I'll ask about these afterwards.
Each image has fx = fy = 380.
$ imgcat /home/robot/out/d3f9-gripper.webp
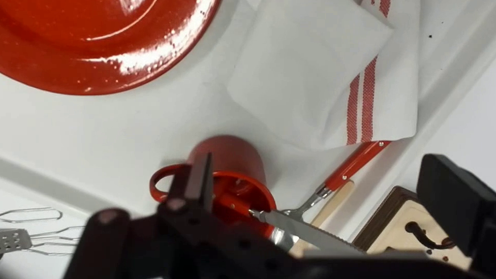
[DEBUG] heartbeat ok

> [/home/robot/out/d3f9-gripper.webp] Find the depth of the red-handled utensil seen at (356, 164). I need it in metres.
0.382
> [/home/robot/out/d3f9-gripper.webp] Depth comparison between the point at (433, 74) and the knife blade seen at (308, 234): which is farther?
point at (433, 74)
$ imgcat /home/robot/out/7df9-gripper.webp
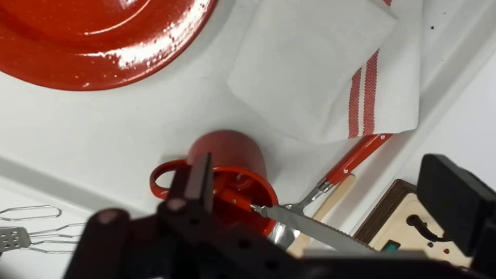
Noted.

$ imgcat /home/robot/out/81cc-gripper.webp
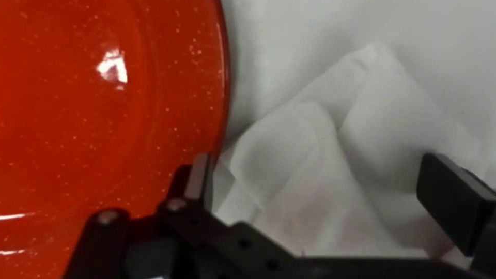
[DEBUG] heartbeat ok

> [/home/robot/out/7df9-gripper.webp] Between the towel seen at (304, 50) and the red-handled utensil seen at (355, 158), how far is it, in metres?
0.150
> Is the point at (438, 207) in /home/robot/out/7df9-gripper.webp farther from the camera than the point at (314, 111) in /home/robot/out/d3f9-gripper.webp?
No.
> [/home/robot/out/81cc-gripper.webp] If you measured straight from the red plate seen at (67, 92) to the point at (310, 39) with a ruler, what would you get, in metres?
0.123
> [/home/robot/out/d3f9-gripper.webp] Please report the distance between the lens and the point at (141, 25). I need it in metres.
0.325
